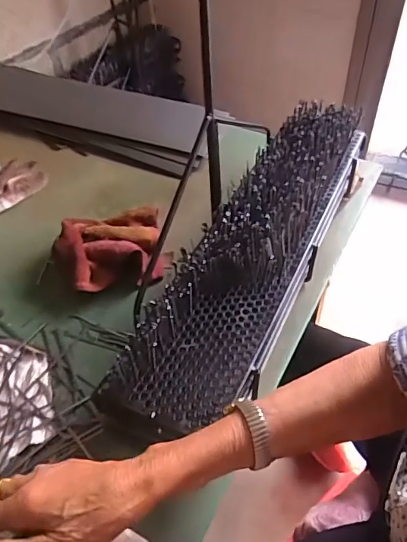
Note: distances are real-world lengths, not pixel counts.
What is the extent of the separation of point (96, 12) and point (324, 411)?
5.361ft

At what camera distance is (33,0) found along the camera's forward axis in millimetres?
1350

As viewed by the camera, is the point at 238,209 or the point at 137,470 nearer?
the point at 137,470

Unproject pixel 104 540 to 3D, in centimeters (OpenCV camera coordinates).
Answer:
(-6.9, 19.2, 31.6)

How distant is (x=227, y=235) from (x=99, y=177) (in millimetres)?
446

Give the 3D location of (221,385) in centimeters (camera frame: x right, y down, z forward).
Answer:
(2.1, 11.9, 44.9)

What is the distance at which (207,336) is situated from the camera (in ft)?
1.624

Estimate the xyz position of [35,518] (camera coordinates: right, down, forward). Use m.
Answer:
(-0.114, 0.171, 0.310)

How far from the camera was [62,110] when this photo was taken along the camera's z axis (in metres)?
1.041

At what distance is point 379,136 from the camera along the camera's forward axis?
1890 millimetres

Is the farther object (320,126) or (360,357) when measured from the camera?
(320,126)

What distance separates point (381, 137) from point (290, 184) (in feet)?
5.039

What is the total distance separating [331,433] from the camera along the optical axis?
0.359 meters

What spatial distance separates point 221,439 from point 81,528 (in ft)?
0.378

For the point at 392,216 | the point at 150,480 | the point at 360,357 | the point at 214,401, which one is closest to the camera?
the point at 150,480

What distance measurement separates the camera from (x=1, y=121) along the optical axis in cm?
96.1

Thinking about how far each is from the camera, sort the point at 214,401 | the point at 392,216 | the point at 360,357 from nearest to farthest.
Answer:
the point at 360,357
the point at 214,401
the point at 392,216

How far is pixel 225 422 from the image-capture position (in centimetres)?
36.1

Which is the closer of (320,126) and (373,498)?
(373,498)

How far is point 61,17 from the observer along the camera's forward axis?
1.493 meters

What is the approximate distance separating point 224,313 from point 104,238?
10.39 inches

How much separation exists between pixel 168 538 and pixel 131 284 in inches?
13.02

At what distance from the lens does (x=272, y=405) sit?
365 mm
